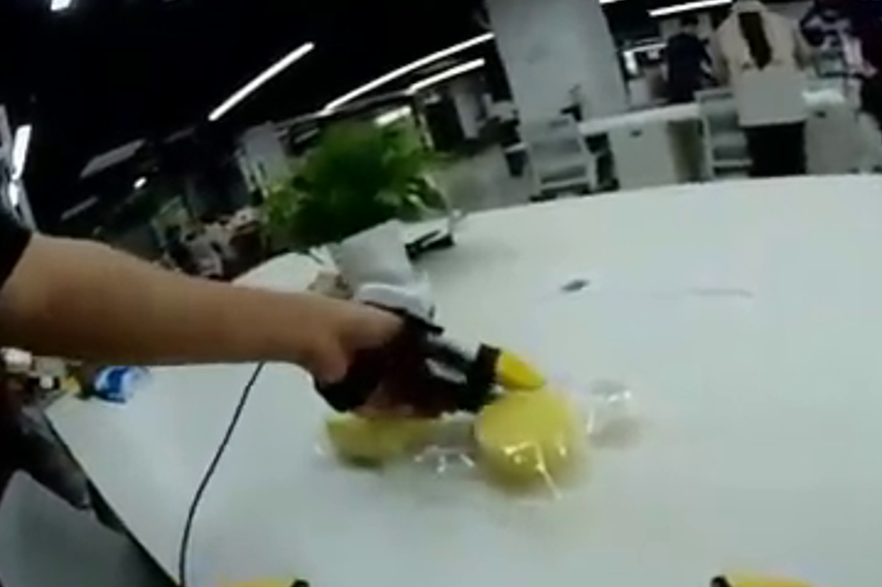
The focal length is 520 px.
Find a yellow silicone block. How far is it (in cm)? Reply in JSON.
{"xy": [529, 428], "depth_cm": 38.8}
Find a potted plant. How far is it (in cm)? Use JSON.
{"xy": [347, 195], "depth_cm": 86.8}
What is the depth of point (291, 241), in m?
0.936
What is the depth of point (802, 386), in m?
0.382
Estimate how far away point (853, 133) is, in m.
2.352
